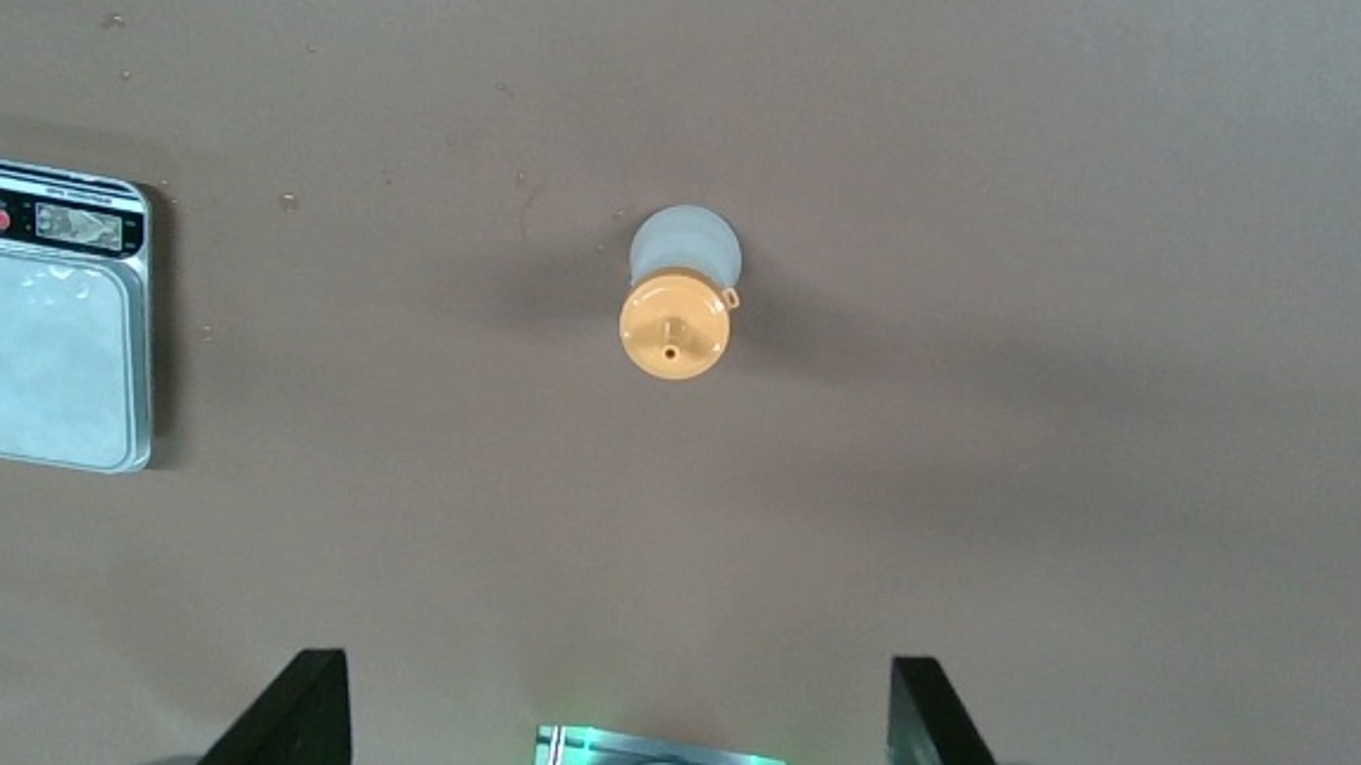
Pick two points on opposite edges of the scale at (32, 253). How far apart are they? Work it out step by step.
Real span ≈ 19.5 cm
Edge pixels: (35, 168), (35, 461)
Apparent span = 461 − 168 = 293 px
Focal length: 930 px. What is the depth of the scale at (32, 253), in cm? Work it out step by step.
Distance = focal length × real span / apparent span = 930 × 19.5 / 293 = 61.9 cm
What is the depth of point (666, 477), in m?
0.64
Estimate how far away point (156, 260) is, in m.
0.61
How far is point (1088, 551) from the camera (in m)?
0.65
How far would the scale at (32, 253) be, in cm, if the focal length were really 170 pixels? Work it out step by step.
Distance = focal length × real span / apparent span = 170 × 19.5 / 293 = 11.3 cm
